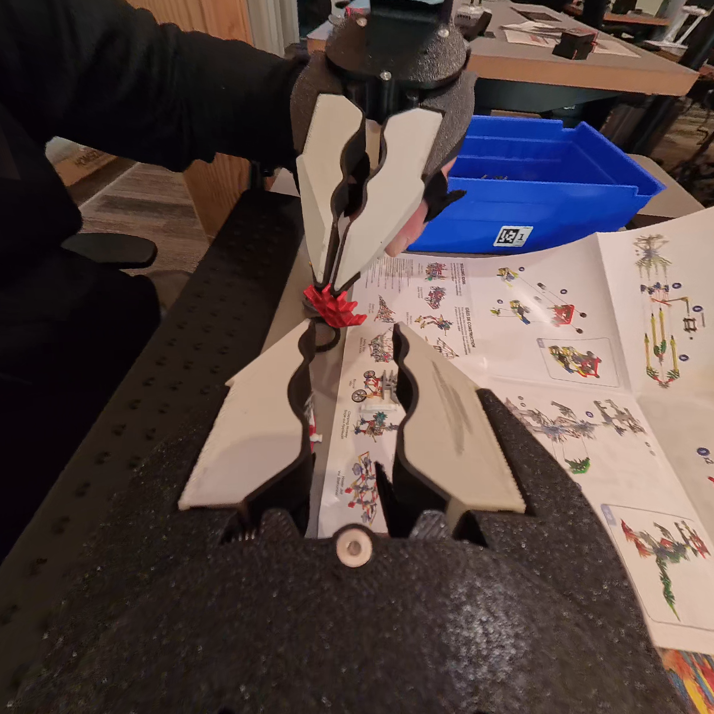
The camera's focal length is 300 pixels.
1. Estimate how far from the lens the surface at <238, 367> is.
10.8 in
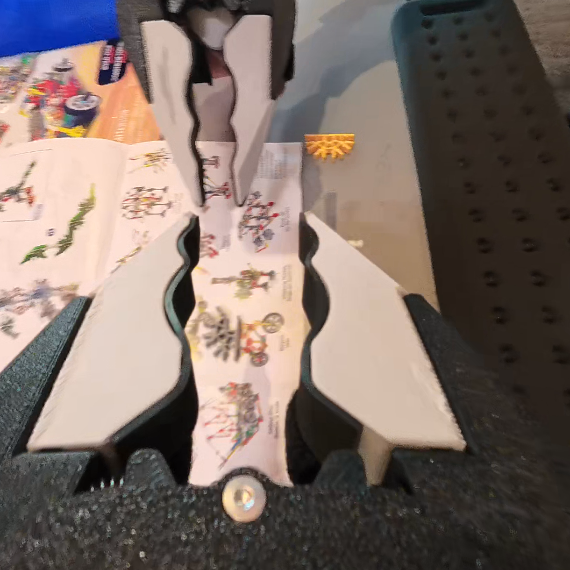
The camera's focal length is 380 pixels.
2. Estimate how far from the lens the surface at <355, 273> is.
4.1 in
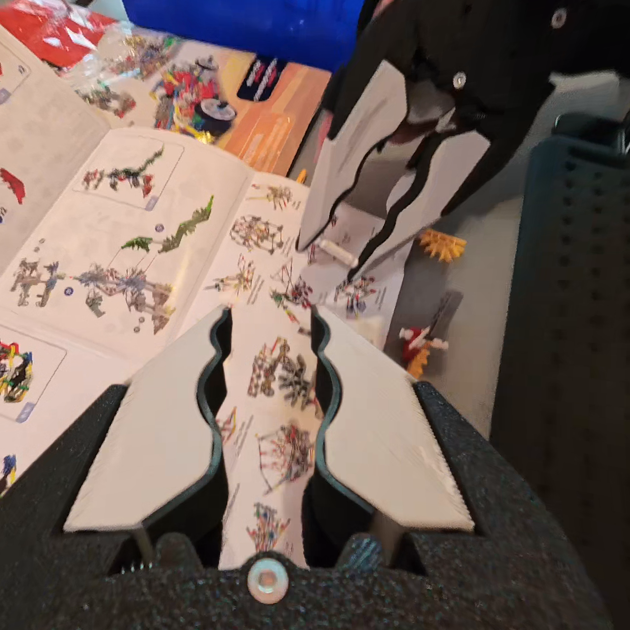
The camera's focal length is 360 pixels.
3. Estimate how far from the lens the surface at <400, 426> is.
3.2 in
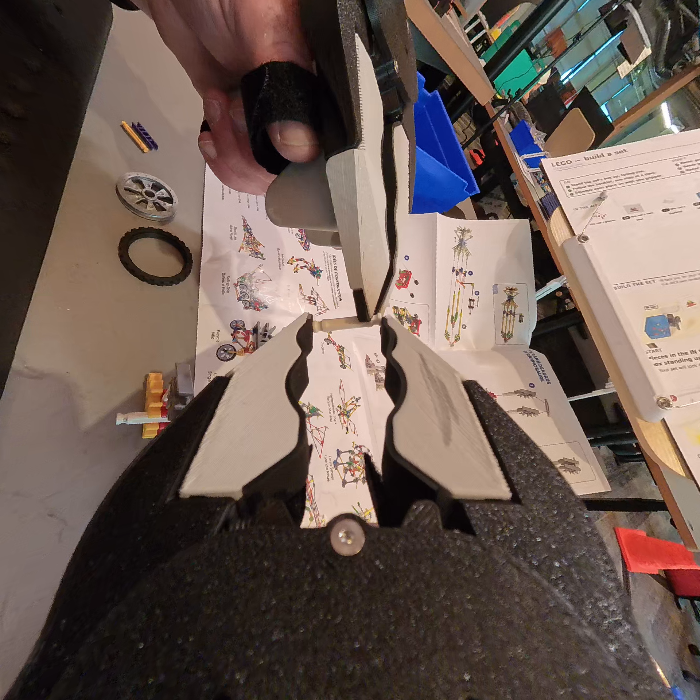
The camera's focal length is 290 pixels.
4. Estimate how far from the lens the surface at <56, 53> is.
8.0 in
